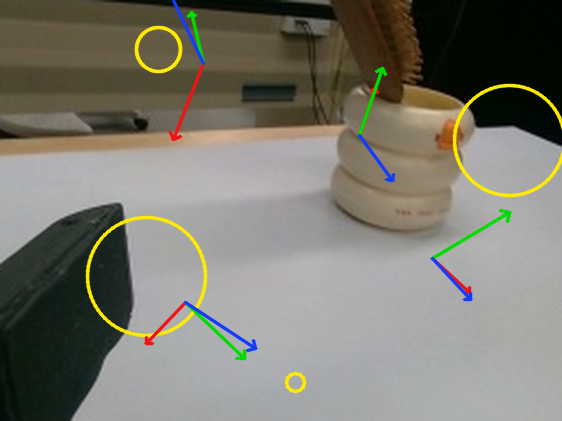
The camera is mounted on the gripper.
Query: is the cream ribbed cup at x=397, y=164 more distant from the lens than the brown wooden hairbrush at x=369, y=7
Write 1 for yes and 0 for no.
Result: 1
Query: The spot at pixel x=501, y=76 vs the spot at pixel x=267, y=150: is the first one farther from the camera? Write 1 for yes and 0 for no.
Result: 1
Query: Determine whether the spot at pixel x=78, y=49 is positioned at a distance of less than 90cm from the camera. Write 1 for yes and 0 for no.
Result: 0
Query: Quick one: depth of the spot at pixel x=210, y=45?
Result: ~150.5cm
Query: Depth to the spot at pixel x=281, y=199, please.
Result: ~40.2cm
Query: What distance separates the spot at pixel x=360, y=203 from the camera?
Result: ~37.4cm
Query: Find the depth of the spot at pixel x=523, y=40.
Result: ~150.1cm
